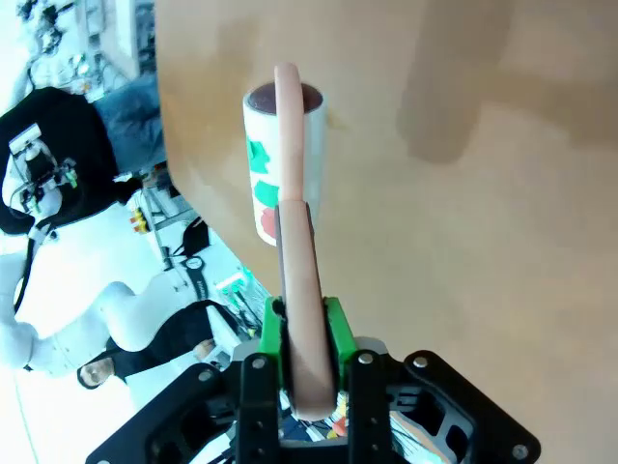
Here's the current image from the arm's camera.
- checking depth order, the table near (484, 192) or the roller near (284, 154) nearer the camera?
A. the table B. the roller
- B. the roller
